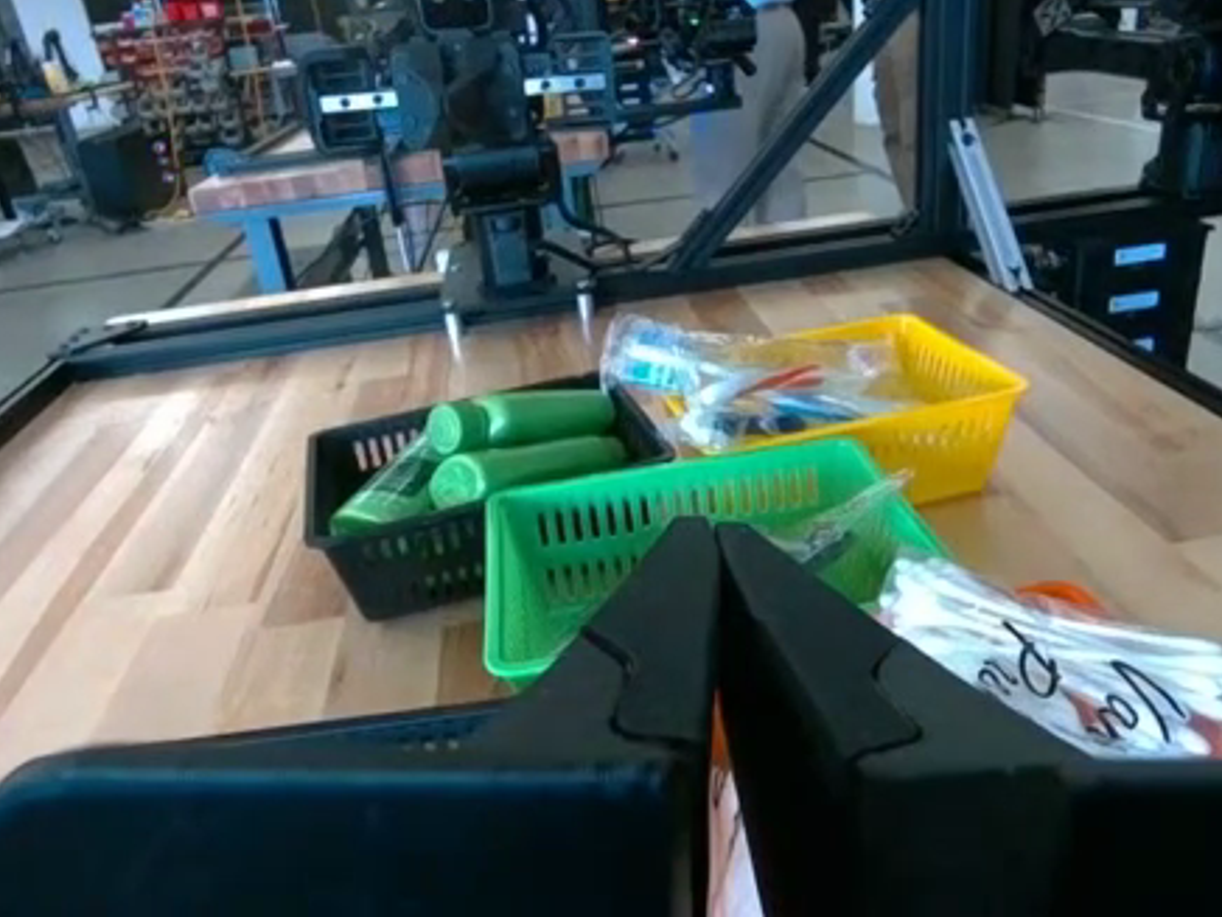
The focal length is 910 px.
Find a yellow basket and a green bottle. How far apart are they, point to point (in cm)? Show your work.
Yellow basket: at (937, 441), depth ≈ 40.6 cm
Green bottle: at (483, 472), depth ≈ 37.5 cm
Offset across the image ≈ 19.8 cm
Depth offset = 40.6 - 37.5 = 3.1 cm
Distance = √(offset across the image² + depth offset²) = √(19.8² + 3.1²) = 20.0 cm
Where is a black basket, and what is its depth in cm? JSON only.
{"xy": [407, 565], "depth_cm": 37.9}
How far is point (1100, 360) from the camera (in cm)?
55.5
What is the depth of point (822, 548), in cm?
30.2
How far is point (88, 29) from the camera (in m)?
4.07
